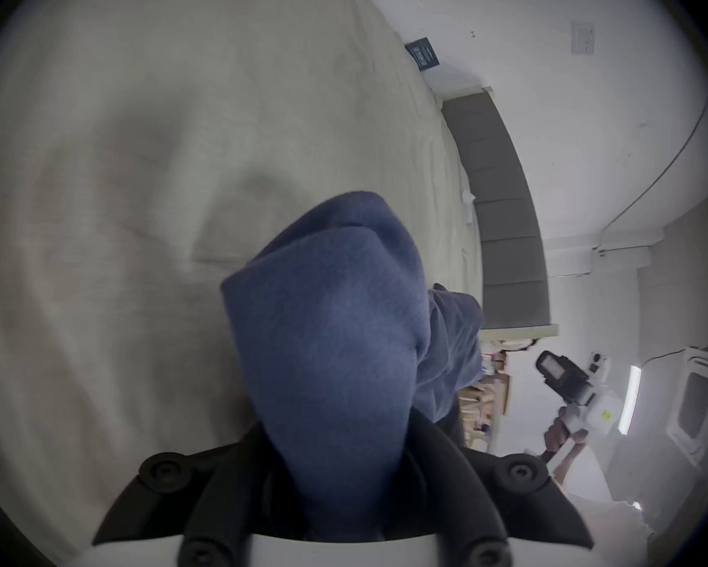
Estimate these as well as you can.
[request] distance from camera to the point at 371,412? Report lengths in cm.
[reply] 6.2 centimeters
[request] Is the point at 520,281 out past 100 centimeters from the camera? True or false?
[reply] false
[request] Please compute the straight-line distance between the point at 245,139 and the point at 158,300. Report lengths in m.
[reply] 0.076 meters
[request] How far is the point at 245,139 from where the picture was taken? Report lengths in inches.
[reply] 3.3 inches
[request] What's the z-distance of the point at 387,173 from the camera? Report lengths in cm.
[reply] 21.1 centimeters
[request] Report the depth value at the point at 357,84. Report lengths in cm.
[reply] 17.2 centimeters
